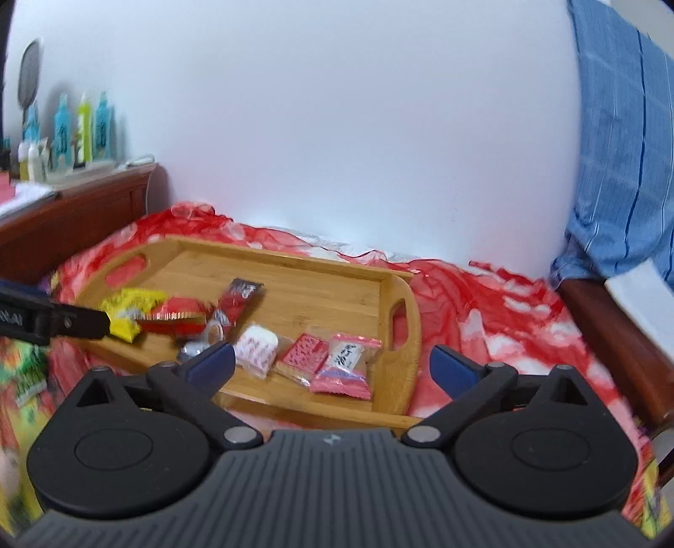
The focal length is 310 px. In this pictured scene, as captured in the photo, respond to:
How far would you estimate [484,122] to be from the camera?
52.0 cm

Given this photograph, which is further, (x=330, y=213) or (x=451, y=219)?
(x=330, y=213)

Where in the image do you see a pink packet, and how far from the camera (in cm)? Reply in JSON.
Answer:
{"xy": [343, 371], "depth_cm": 23.8}

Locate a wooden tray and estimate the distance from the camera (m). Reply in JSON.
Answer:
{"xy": [320, 287], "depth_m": 0.401}

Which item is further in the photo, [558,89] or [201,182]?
[201,182]

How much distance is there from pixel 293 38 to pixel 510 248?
642 mm

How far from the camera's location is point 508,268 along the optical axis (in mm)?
622

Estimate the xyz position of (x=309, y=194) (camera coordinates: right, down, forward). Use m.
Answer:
(-0.050, -0.158, 0.656)

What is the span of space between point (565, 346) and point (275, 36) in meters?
0.774

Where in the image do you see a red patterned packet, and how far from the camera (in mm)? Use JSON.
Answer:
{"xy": [303, 356], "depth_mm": 269}

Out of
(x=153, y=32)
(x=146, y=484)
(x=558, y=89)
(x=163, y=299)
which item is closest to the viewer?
(x=146, y=484)

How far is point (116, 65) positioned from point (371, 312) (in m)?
0.942

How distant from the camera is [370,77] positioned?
533 millimetres

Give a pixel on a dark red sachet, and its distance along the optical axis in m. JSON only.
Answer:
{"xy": [236, 299], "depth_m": 0.318}

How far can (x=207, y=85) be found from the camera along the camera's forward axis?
1.946ft

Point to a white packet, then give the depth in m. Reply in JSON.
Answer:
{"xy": [257, 348], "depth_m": 0.256}

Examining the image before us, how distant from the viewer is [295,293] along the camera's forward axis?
14.95 inches

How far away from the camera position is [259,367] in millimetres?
242

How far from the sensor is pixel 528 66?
44.4 centimetres

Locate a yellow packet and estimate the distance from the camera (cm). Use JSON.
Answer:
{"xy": [127, 312], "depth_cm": 26.9}

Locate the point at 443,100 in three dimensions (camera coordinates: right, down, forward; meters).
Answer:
(0.214, -0.326, 0.523)

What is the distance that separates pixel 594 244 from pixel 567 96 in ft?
1.020

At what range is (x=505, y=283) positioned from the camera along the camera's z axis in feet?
1.773
